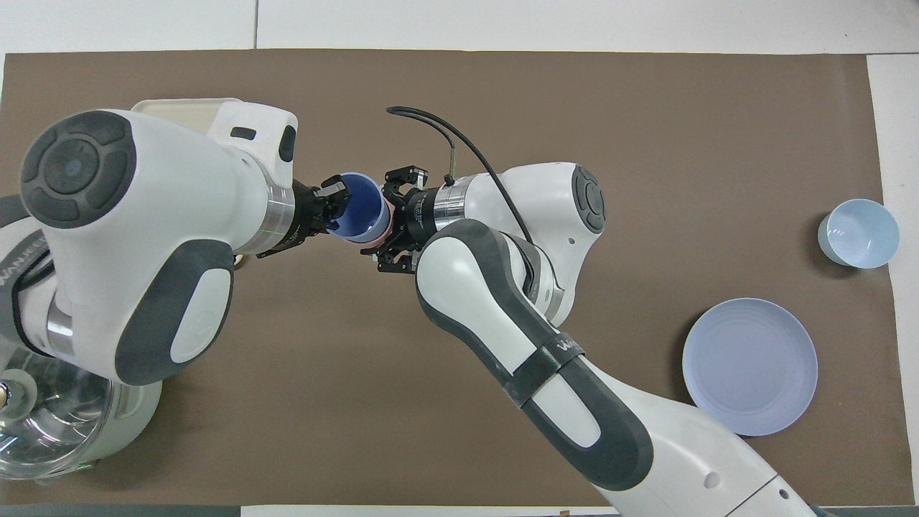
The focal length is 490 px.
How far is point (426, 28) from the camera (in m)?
0.91
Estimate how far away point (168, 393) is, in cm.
82.0
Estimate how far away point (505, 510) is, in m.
0.81
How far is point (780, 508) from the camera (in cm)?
32.3
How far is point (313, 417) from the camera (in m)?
0.83
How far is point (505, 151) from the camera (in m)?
0.88
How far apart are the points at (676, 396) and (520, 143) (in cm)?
51.3
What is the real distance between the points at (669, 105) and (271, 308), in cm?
79.3
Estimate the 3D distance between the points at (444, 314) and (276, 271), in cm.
52.9
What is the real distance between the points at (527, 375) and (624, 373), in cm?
53.0
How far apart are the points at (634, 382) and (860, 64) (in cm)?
71.1
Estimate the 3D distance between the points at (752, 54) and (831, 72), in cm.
14.0
